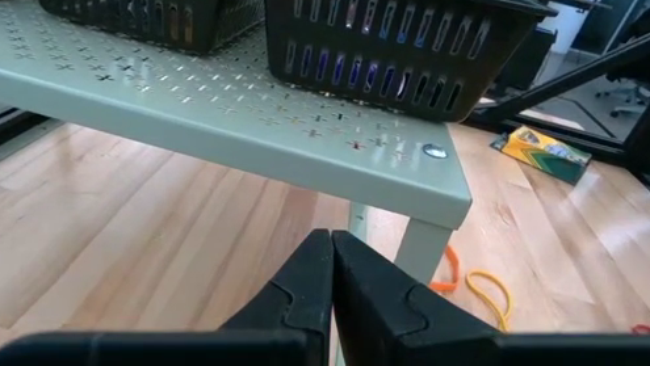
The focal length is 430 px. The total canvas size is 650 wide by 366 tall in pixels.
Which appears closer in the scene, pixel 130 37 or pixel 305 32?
pixel 305 32

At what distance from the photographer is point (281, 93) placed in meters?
0.179

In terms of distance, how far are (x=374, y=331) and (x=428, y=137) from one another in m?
0.121

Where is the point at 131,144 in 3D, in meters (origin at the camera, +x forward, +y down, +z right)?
(0.402, -0.037, -0.189)

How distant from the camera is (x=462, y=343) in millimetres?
41

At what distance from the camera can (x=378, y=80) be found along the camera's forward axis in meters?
0.178

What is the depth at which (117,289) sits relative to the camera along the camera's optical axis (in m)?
0.257

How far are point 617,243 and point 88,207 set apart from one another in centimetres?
51.0

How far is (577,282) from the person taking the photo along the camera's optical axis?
15.18 inches

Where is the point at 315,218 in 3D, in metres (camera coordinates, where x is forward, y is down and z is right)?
(0.371, 0.031, -0.009)

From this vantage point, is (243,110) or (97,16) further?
(97,16)

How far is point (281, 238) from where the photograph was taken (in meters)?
0.339

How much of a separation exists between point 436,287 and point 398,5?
23.7 centimetres

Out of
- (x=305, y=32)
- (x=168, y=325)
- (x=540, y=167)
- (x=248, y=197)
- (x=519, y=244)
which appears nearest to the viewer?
(x=305, y=32)

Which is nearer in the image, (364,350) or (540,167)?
(364,350)

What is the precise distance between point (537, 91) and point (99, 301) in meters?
0.630

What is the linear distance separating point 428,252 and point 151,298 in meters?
0.186

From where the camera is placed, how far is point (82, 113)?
0.139 m

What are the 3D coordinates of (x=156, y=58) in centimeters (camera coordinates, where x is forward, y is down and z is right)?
(18.1, -5.5, -7.4)

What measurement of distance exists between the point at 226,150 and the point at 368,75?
7.1 centimetres

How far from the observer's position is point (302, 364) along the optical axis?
35 mm

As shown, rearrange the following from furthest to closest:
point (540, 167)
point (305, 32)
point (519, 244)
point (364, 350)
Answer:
point (540, 167) → point (519, 244) → point (305, 32) → point (364, 350)

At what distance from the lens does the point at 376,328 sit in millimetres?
66
